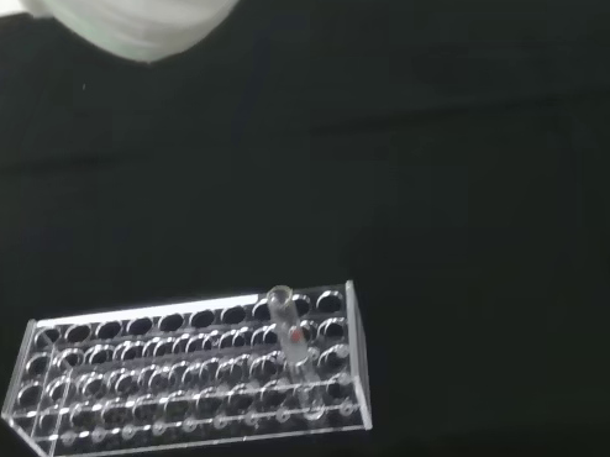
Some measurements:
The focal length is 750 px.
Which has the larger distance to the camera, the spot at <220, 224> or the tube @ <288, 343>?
spot at <220, 224>
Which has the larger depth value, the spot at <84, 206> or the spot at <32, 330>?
spot at <84, 206>
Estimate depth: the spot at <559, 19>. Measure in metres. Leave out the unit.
0.820
